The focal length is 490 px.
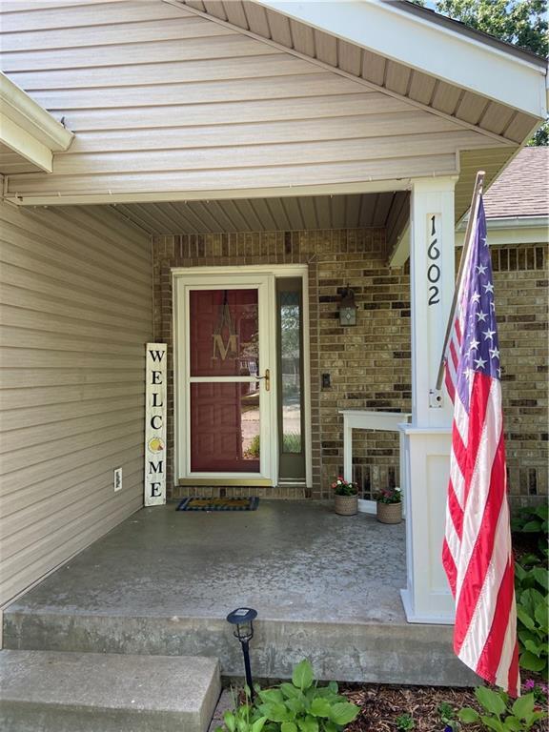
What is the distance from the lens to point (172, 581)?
2762mm

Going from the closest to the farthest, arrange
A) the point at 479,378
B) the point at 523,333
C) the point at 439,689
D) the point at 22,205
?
1. the point at 479,378
2. the point at 439,689
3. the point at 22,205
4. the point at 523,333

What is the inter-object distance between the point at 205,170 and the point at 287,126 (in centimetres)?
47

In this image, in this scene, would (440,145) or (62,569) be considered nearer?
(440,145)

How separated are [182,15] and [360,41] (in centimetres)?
106

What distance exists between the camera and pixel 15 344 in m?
2.64

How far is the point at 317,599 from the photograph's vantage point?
2504 millimetres

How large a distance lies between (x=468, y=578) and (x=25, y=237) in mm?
2776

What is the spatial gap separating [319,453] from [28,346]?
253 centimetres

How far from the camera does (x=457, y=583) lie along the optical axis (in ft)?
6.12

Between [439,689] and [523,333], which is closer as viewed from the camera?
[439,689]

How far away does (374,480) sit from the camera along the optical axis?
429 cm

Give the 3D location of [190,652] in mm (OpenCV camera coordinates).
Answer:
(-405, 1374, 2365)

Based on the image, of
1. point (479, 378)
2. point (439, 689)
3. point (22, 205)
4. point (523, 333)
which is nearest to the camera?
point (479, 378)

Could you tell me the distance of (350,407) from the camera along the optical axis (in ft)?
14.1

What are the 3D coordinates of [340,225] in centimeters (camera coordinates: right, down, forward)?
(57, -121, 424)

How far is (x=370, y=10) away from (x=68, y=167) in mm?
1661

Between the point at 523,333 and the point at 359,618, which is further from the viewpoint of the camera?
the point at 523,333

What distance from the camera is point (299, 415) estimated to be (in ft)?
15.0

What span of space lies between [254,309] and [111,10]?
2448mm

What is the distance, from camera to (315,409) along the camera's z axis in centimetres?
435

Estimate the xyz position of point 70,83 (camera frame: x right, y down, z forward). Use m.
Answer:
(-1.10, -1.52, 2.66)

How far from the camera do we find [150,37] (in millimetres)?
2604
